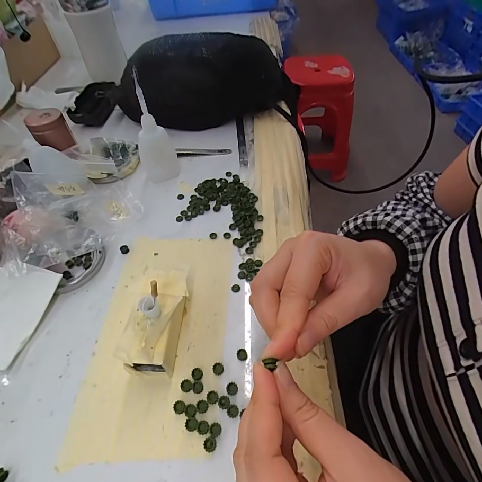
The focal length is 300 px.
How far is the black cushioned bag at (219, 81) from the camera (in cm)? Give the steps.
Endpoints: (119, 90), (299, 90)
Physical span ≈ 27.2 cm
Apparent span = 299 - 119 = 180 px
Distance = focal length * physical span / apparent span = 300 * 27.2 / 180 = 45.3 cm
